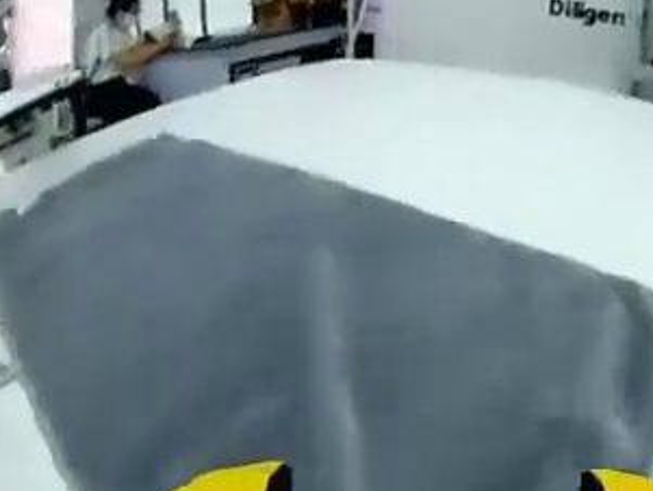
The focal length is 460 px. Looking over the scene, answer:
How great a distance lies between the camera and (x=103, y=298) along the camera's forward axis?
12.45 inches

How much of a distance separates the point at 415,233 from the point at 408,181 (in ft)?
0.356

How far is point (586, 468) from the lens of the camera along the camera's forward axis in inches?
6.16

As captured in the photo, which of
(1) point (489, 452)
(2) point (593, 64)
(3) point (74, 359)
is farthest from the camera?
(2) point (593, 64)

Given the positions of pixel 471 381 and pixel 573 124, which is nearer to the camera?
pixel 471 381

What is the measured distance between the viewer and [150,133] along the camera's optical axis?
750mm

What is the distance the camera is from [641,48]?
1876 millimetres

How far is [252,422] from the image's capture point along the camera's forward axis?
0.209 m

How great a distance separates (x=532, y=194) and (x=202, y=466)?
356mm

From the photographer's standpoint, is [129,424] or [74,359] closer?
[129,424]

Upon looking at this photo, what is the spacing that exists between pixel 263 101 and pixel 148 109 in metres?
2.538

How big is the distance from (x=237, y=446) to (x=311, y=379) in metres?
0.053

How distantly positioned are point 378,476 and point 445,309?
11.8 cm

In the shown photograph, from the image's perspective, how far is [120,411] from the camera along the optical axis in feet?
0.725

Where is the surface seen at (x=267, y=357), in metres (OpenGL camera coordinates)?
(-0.033, -0.061, -0.247)

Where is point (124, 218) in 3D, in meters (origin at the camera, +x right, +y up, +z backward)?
(-0.207, 0.028, -0.435)

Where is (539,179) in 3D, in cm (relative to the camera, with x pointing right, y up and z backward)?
(21.3, 7.0, -42.6)

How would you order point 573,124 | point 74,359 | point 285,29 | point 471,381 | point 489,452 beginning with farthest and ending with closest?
point 285,29 > point 573,124 > point 74,359 > point 471,381 > point 489,452

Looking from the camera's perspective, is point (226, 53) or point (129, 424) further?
point (226, 53)

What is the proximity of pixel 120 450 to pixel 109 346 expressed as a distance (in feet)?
0.283

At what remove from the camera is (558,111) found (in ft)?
2.173

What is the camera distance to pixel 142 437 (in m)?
0.205

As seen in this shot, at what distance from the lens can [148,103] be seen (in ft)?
9.779
